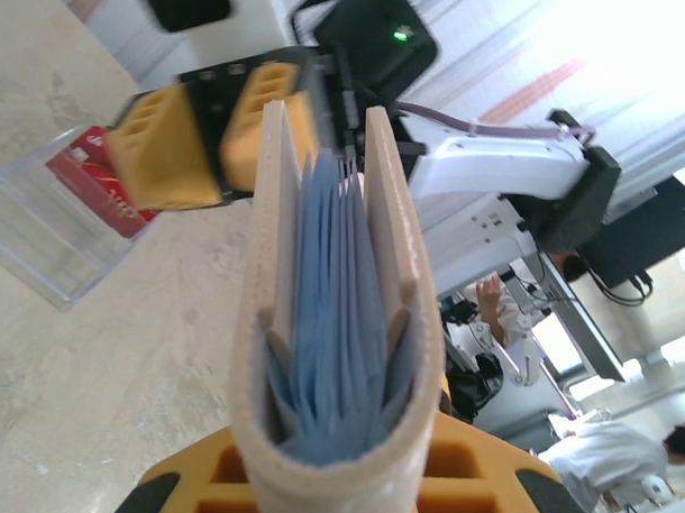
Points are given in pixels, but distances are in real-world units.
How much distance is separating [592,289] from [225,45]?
1037mm

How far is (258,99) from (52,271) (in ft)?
0.940

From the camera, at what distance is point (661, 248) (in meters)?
0.886

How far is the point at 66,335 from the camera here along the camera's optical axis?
33.5 cm

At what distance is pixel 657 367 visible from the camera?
10.566 feet

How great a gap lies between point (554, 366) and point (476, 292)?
7.376 feet

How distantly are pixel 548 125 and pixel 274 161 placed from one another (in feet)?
1.391

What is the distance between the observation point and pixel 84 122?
490 mm

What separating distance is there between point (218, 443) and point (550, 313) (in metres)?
1.149

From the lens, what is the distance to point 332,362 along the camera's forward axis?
0.057 m

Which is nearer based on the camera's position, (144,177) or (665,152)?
(144,177)

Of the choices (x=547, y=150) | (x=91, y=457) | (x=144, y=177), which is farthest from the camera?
(x=547, y=150)

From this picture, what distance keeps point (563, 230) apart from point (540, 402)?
3139 millimetres

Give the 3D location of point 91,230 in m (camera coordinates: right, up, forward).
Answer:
(-0.232, 0.024, 0.399)

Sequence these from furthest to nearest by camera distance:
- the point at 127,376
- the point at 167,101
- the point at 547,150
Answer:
the point at 547,150 > the point at 127,376 > the point at 167,101

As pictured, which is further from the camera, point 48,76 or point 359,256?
point 48,76

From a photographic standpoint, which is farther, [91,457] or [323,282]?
[91,457]

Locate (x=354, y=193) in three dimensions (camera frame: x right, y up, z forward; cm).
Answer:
(0.2, 1.2, 8.1)

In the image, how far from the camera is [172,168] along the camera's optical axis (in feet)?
0.599

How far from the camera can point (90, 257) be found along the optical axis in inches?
15.46

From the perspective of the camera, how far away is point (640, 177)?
2.738ft

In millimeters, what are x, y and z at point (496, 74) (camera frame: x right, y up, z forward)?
(256, 302, 725)

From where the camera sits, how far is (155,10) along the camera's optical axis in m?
0.197
